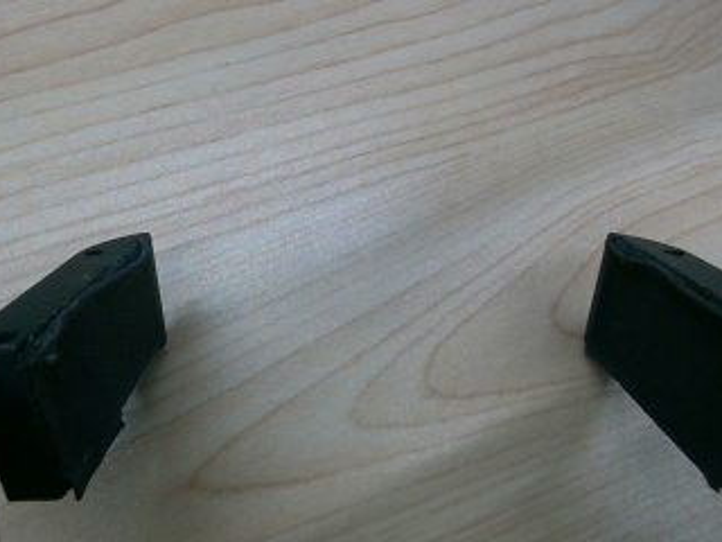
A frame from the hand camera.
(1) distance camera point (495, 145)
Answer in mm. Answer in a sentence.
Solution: Point (495, 145) lies at roughly 124 millimetres from the camera.
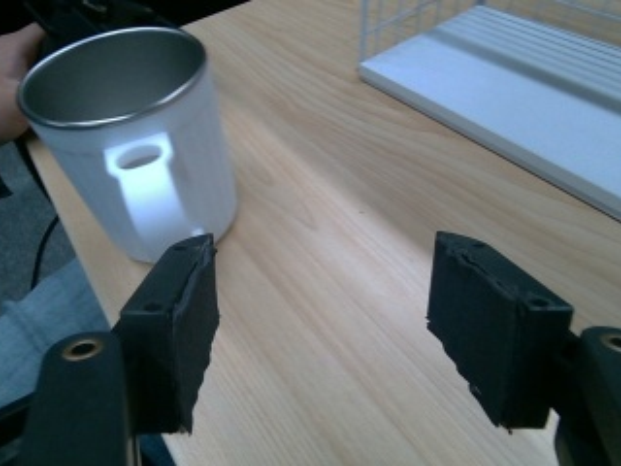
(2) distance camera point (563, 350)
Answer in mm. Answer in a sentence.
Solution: Point (563, 350) lies at roughly 73 millimetres from the camera.
